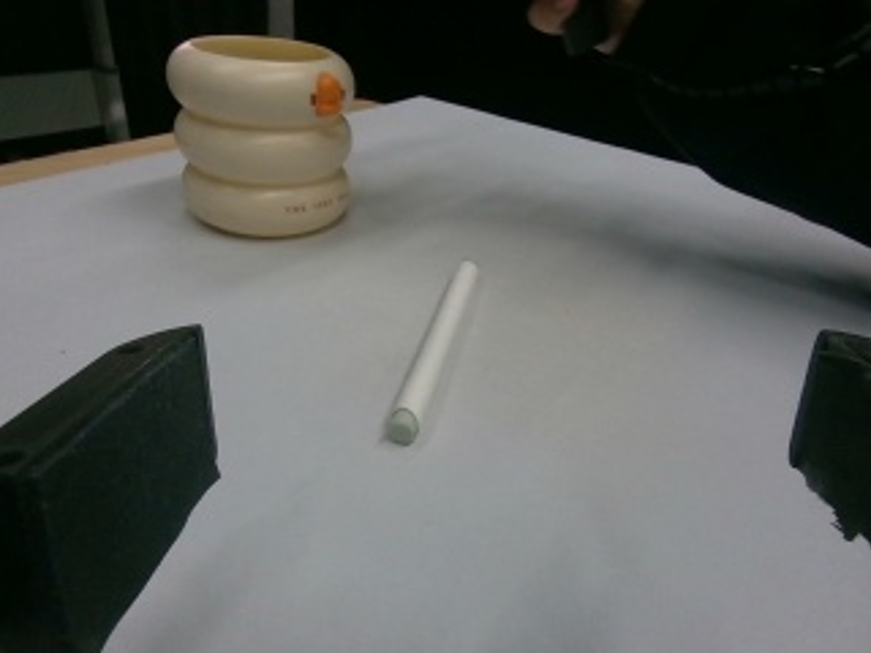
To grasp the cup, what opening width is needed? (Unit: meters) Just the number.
0.098
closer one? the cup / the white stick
white stick
